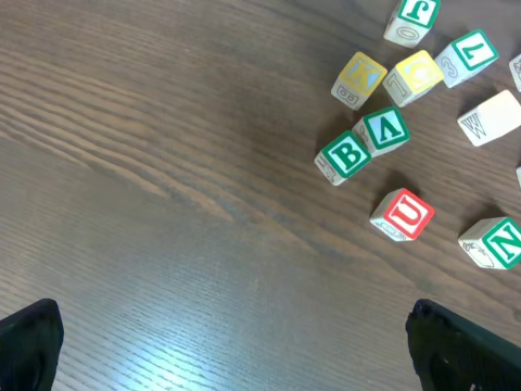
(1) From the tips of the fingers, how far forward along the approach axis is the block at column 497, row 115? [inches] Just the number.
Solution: 8.2
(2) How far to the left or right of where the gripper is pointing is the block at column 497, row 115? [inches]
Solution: 8.4 right
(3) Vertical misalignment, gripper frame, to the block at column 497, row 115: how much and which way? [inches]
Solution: 0.3 up
